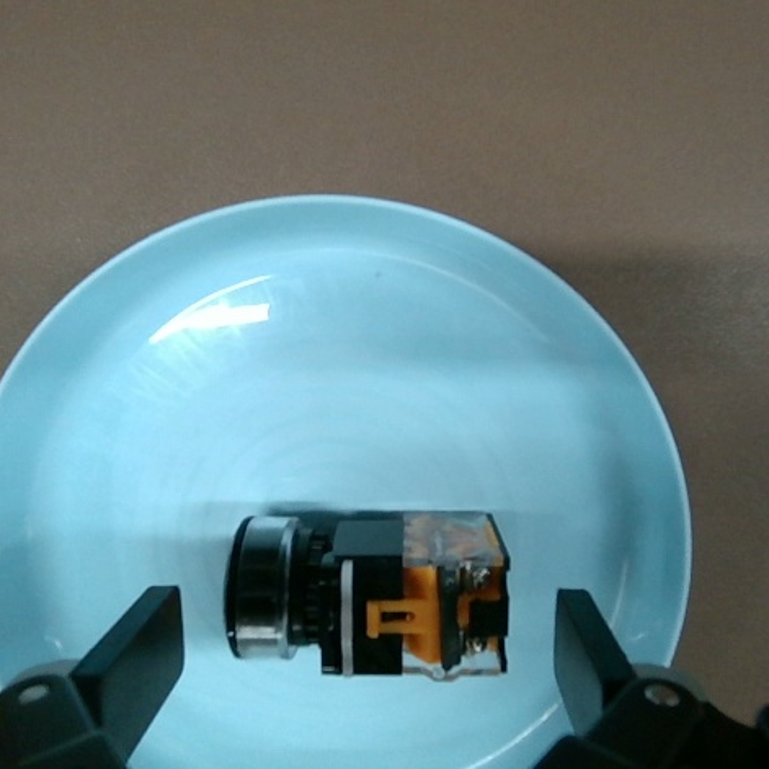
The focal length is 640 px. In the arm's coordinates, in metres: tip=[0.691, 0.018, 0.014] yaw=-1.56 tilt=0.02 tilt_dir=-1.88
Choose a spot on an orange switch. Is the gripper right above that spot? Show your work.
Orange switch: at (373, 609)
Spot straight below the gripper: (368, 623)
Gap right in the image: about 0.003 m
Gap up in the image: about 0.012 m
Image right, in the arm's axes = (cos(yaw), sin(yaw)) = (cos(-1.56), sin(-1.56)) = (0.011, -1.000)
Image up, in the arm's axes = (-sin(yaw), cos(yaw)) = (1.000, 0.011)
Move = gap right * image right + gap up * image up = 0.003 * (0.011, -1.000) + 0.012 * (1.000, 0.011) = (0.012, -0.003) m
Target = tip + move = (0.691, 0.018) + (0.012, -0.003) = (0.703, 0.015) m
Distance to move = sqrt(0.012^2 + (-0.003)^2) = 0.012 m
Lined up (within 0.02 m)? 0.012 < 0.02, so yes
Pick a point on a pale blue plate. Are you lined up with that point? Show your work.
Pale blue plate: at (128, 410)
Spot straight below the gripper: (368, 623)
Gap right in the image: about -0.062 m
Gap up in the image: about 0.056 m
Image right, in the arm's axes = (cos(yaw), sin(yaw)) = (cos(-1.56), sin(-1.56)) = (0.011, -1.000)
Image up, in the arm's axes = (-sin(yaw), cos(yaw)) = (1.000, 0.011)
Move = gap right * image right + gap up * image up = -0.062 * (0.011, -1.000) + 0.056 * (1.000, 0.011) = (0.055, 0.063) m
Target = tip + move = (0.691, 0.018) + (0.055, 0.063) = (0.746, 0.081) m
Distance to move = sqrt(0.055^2 + 0.063^2) = 0.084 m
Lined up (within 0.02 m)? 0.084 >= 0.02, so no
